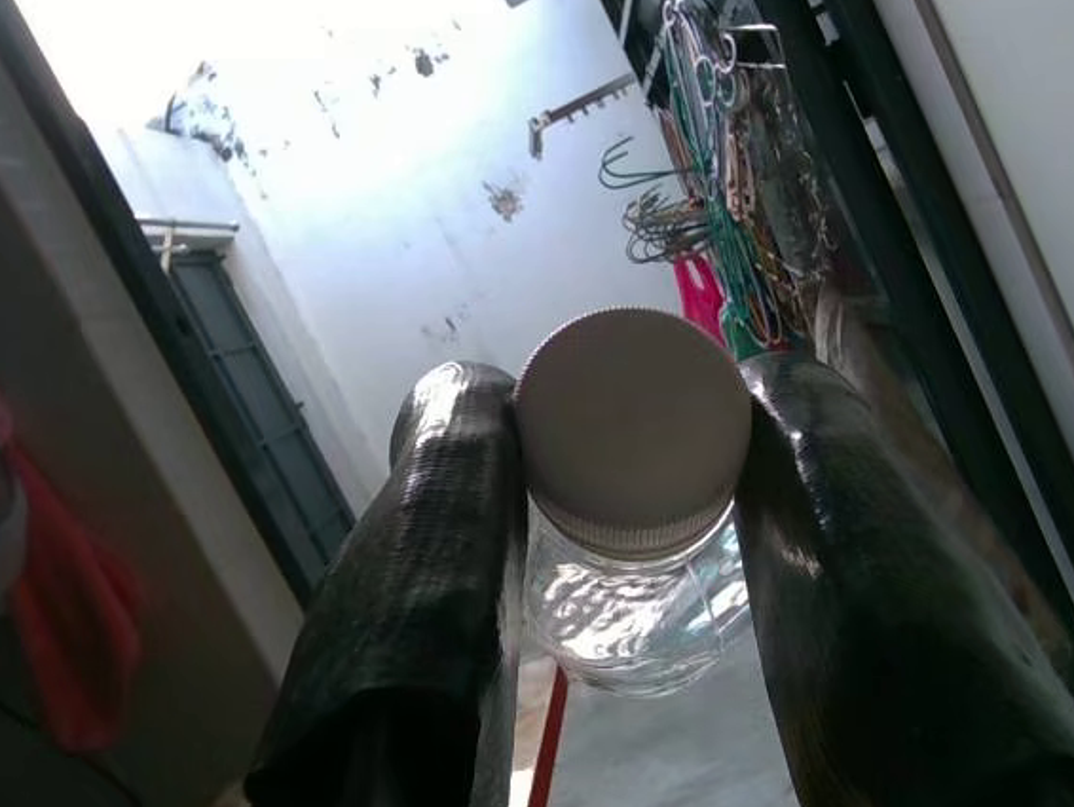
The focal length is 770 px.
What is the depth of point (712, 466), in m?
0.085
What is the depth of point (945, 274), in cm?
92.6
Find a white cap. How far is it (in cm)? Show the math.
Pixel: (632, 401)
Edge pixels: (633, 310), (633, 559)
Apparent span = 559 − 310 = 249 px
True span ≈ 2.9 cm
Distance = focal length × true span / apparent span = 770 × 2.9 / 249 = 9.0 cm
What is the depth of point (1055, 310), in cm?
80.1
